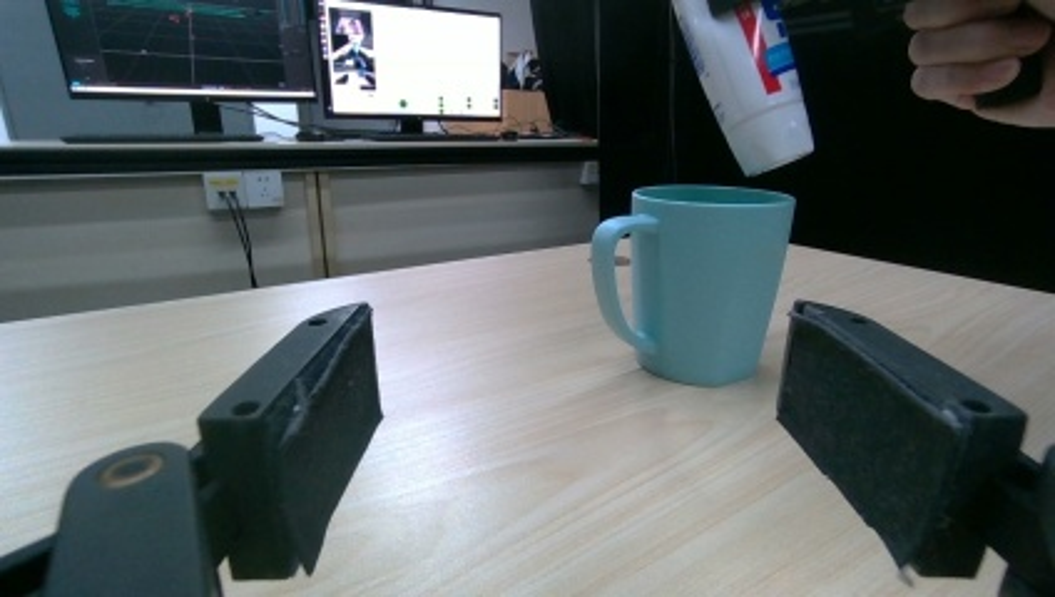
required jaw opening for the mug: 4.0 inches
range to the mug: 10.8 inches
